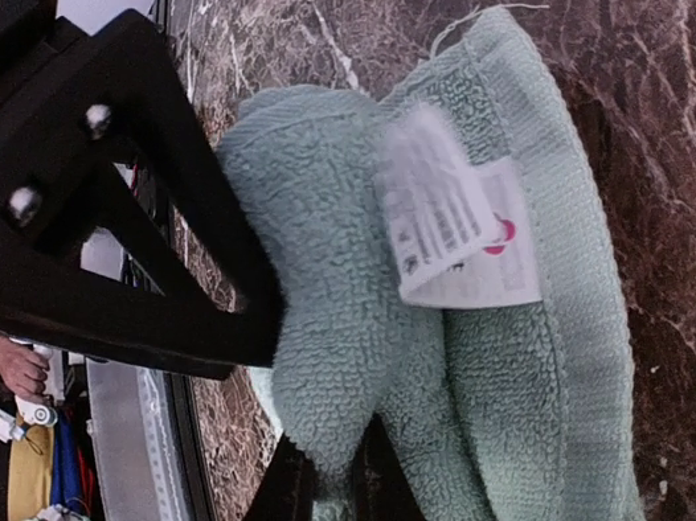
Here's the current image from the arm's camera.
Work out where to send the fingers, relative to themselves, to reach the mint-green towel near [504, 405].
Answer: 3.4 centimetres to the right, 1.7 centimetres up, 0.6 centimetres back
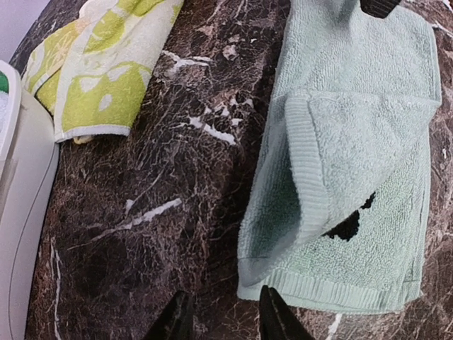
Work out where to send the fingers, relative to themselves, to reach the towel near [88, 72].
Answer: 11.7 centimetres to the left, 9.3 centimetres up, 13.3 centimetres forward
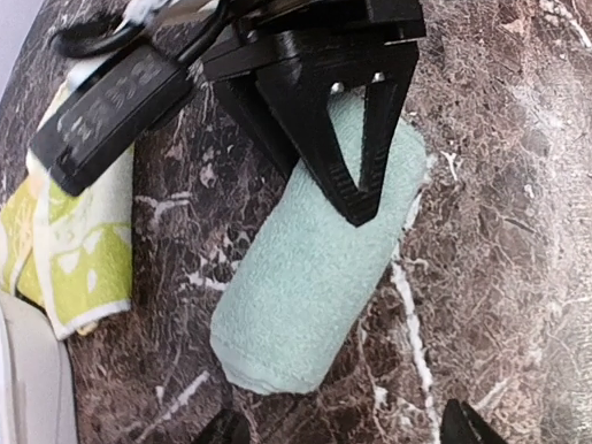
Work out where to send the fingers, relative to themselves, to reach the towel near [312, 269].
Answer: 1.3 centimetres to the left, 0.4 centimetres up, 7.2 centimetres forward
